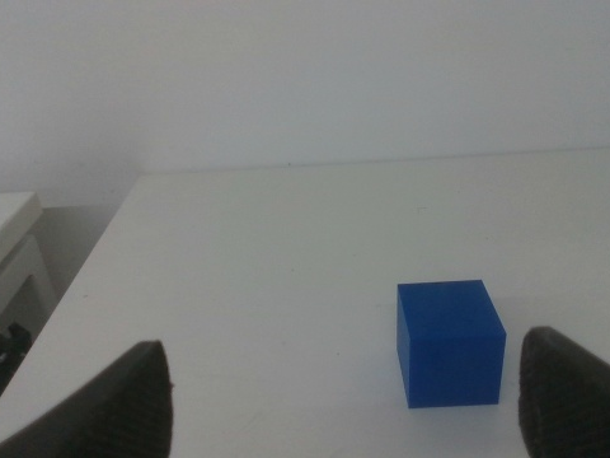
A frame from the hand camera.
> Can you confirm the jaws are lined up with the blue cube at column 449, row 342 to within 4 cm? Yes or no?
No.
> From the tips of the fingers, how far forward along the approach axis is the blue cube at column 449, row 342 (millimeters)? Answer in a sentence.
The axial distance from the jaws to the blue cube at column 449, row 342 is 154 mm.
